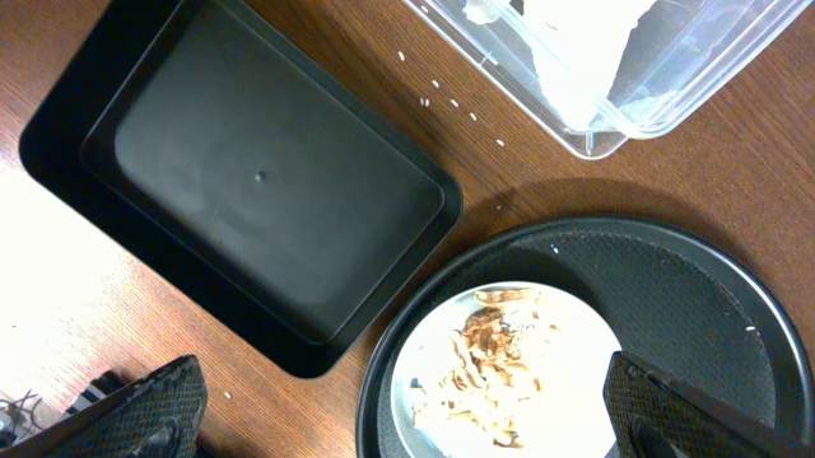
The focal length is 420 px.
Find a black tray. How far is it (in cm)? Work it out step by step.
Location: (201, 141)
Opposite edges: (82, 47), (398, 289)
Size in the image = sqrt((398 - 82)^2 + (289 - 47)^2) = 398 px
Real size ≈ 28.0 cm
Distance = focal length * real size / size in the image = 420 * 28.0 / 398 = 29.5 cm
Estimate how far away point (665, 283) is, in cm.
33.1
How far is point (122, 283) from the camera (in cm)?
33.9
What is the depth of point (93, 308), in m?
0.342
